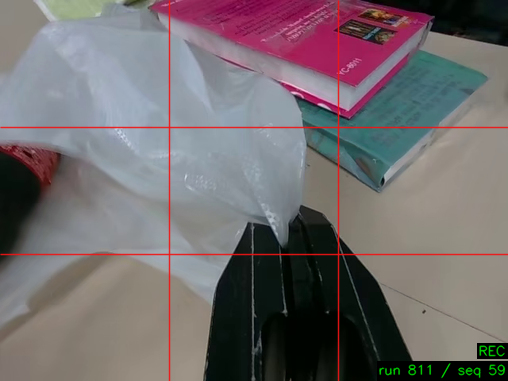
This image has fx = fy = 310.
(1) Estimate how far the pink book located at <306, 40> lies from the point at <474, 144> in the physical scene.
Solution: 6.5in
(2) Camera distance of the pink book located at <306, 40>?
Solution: 10.5in
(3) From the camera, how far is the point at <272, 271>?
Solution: 2.5in
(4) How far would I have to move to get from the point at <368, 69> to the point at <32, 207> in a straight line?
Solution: 10.3in
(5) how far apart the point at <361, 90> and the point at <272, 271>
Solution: 8.3in
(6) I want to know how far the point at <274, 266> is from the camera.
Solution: 2.5in
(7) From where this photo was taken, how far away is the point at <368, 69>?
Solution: 9.2in
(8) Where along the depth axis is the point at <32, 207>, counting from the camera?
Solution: 8.3in
